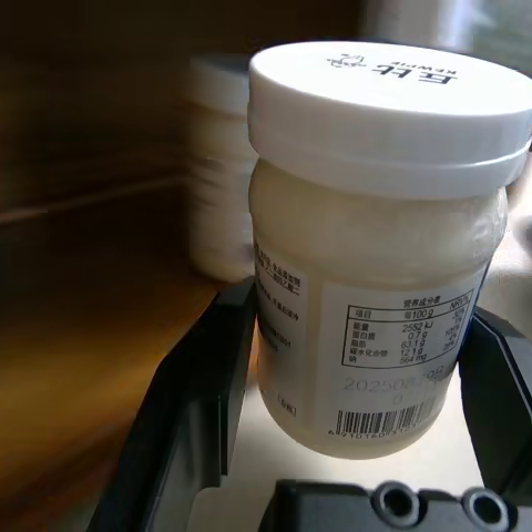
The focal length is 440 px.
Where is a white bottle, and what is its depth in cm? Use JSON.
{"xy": [391, 146], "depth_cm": 6.1}
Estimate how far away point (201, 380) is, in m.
0.075
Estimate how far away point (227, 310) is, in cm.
9.2
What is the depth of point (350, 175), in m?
0.065
